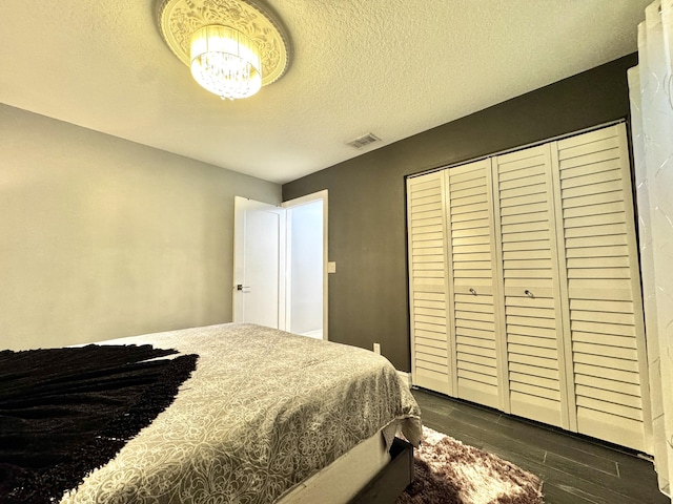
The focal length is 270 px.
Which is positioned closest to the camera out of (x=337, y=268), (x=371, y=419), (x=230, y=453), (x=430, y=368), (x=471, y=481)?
(x=230, y=453)

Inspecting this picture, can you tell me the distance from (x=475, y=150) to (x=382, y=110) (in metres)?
0.85

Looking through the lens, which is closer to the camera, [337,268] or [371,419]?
[371,419]

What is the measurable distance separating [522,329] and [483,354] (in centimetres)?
36

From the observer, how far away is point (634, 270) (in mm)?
1631

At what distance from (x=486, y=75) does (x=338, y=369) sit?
211 centimetres

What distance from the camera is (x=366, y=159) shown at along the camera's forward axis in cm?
310

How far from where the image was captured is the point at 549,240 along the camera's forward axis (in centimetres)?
193

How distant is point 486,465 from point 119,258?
330 cm

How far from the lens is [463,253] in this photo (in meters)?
2.33

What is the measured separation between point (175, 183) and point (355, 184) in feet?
6.58

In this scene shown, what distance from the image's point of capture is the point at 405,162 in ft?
9.06

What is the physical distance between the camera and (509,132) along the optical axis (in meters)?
2.15

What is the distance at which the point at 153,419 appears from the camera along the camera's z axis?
0.81 meters

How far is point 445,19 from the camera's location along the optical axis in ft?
4.78

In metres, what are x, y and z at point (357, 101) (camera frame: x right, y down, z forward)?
(0.16, -1.17, 2.14)

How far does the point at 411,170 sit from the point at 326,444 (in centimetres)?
241

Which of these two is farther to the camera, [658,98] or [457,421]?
[457,421]

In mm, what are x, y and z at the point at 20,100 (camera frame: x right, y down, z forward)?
(-2396, -1152, 2084)

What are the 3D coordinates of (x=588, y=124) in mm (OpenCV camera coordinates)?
(1673, -849, 1826)

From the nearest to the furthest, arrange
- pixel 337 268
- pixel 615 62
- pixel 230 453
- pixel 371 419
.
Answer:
pixel 230 453 < pixel 371 419 < pixel 615 62 < pixel 337 268

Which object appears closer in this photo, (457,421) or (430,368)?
(457,421)

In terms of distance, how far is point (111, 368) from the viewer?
4.00ft
